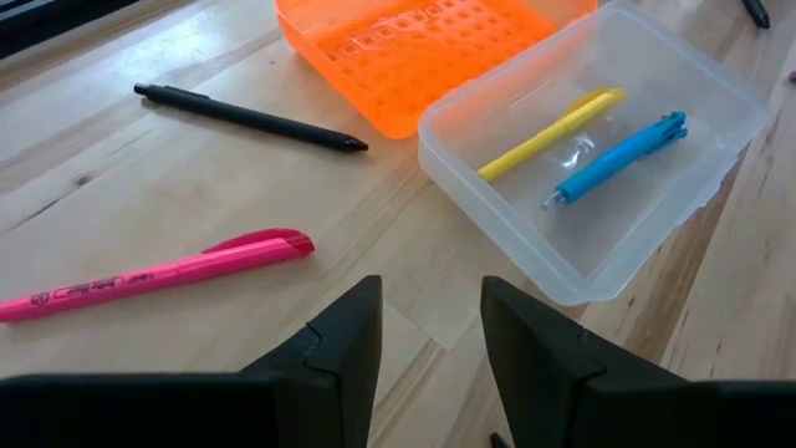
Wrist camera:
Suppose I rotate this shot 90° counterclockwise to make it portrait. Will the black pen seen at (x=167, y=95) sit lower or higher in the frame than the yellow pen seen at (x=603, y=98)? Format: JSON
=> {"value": "lower"}
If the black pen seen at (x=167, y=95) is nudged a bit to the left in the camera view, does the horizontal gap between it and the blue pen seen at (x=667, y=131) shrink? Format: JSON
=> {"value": "no"}
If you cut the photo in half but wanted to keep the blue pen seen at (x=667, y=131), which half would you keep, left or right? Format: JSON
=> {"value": "right"}
